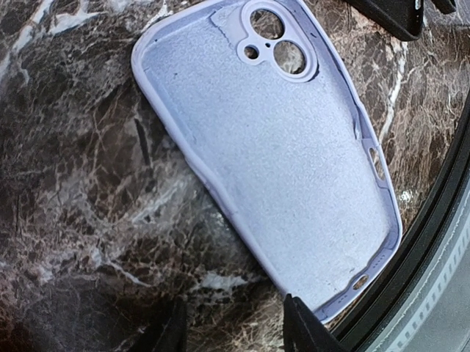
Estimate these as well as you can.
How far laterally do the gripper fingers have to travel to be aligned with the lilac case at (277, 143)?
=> 17 mm to the right
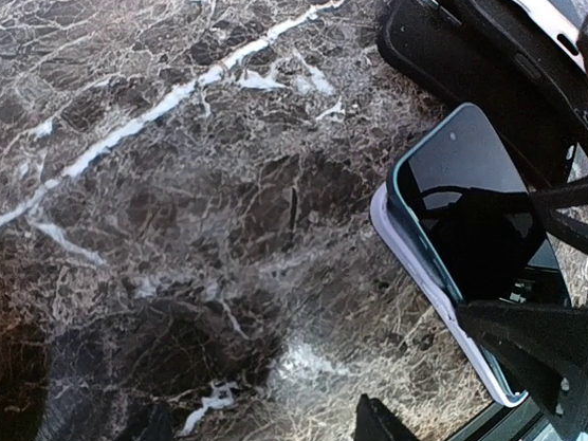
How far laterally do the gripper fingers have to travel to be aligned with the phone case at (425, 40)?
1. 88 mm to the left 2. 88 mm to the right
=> 2. 88 mm to the right
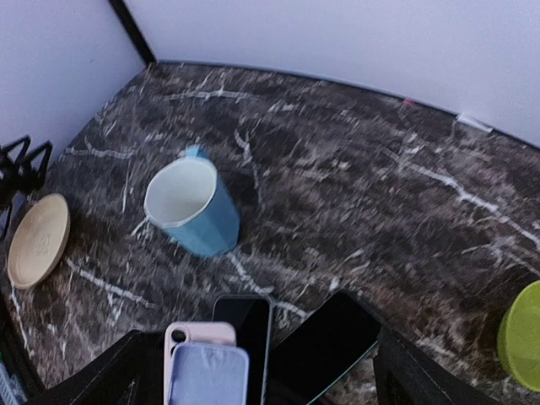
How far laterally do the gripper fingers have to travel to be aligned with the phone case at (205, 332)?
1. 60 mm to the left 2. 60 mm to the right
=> 1. 60 mm to the left
